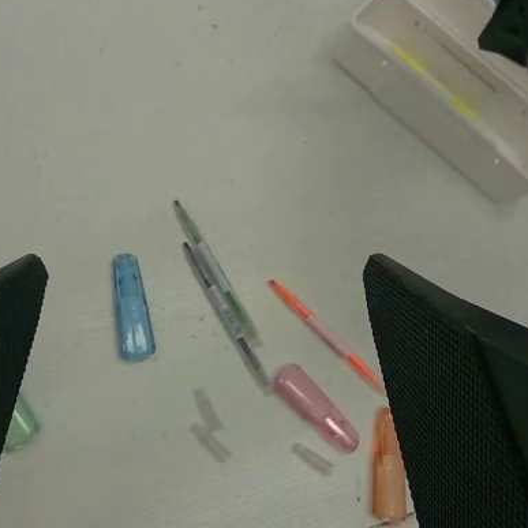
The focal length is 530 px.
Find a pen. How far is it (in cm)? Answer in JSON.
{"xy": [212, 268], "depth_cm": 45.8}
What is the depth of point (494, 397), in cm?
8.0
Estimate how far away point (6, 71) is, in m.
0.477
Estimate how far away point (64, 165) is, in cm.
45.9
